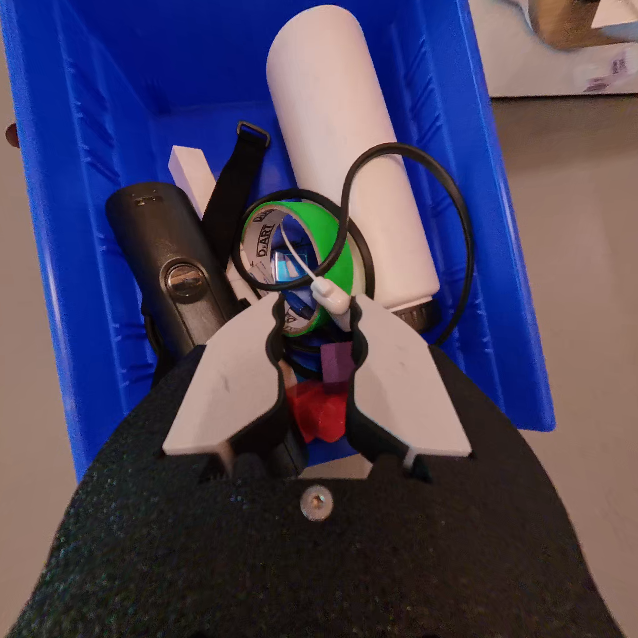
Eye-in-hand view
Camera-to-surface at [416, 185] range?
19.2 cm
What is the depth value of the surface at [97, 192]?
14.2 cm
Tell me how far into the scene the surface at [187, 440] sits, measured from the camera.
6.3 cm
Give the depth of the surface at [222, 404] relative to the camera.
7.2 cm
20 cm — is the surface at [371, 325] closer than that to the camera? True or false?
true
